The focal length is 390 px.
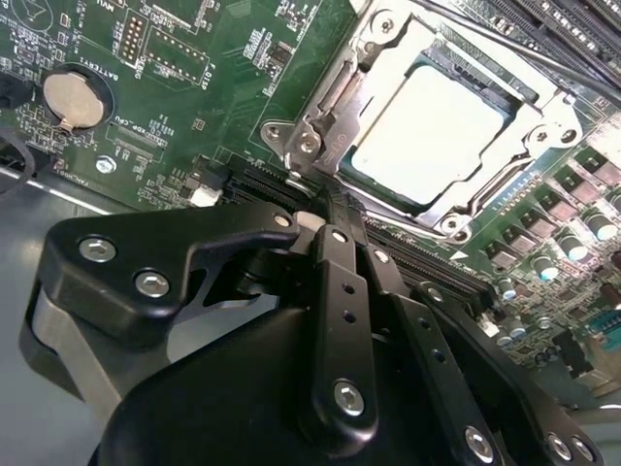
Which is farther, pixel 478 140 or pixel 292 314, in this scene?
pixel 478 140

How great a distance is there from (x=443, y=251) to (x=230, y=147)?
106 mm

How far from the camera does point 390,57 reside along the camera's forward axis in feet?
0.393

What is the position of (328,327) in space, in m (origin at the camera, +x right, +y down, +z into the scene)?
(0.004, 0.019, 0.076)

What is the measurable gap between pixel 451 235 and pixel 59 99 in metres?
0.159

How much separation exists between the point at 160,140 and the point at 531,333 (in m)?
0.215

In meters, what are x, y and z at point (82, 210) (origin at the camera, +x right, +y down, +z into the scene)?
(-0.093, -0.009, 0.158)

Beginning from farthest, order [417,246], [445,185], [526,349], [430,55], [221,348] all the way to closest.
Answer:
[526,349]
[417,246]
[445,185]
[430,55]
[221,348]

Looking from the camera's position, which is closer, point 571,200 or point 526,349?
point 571,200

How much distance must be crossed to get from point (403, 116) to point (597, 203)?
9.7 centimetres

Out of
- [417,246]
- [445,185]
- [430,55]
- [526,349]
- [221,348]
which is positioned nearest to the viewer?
[221,348]

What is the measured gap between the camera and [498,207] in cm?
16.2

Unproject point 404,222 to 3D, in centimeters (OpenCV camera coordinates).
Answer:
(4.1, -0.4, 16.5)

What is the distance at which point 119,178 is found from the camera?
0.519ft

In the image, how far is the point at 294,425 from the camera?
0.202 feet

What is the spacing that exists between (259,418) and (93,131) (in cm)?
13.2

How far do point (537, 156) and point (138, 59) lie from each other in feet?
0.478

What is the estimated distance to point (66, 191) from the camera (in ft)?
0.516

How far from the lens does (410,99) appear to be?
127mm

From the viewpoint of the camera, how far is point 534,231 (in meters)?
0.161

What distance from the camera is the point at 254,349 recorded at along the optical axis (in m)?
0.072

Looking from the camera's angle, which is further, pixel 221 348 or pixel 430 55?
pixel 430 55

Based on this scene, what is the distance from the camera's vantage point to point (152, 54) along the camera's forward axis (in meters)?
0.128
